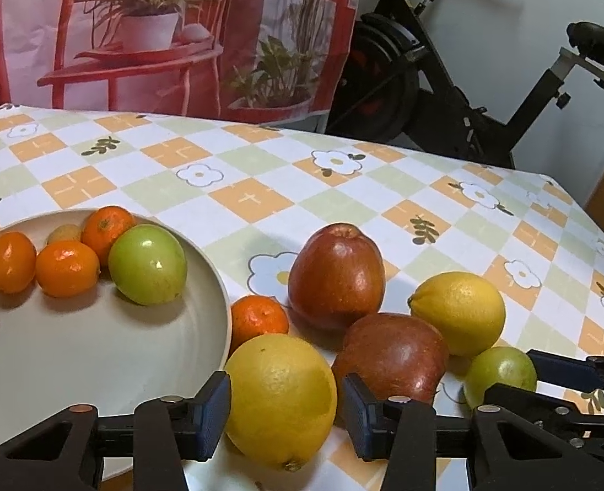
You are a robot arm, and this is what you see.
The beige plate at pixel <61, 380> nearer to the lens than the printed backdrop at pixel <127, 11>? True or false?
True
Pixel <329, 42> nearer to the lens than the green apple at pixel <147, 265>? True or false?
False
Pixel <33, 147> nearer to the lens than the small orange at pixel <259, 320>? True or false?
False
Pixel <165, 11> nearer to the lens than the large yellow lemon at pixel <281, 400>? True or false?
False
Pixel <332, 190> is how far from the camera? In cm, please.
About 40.2 centimeters
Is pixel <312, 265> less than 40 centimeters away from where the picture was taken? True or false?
True
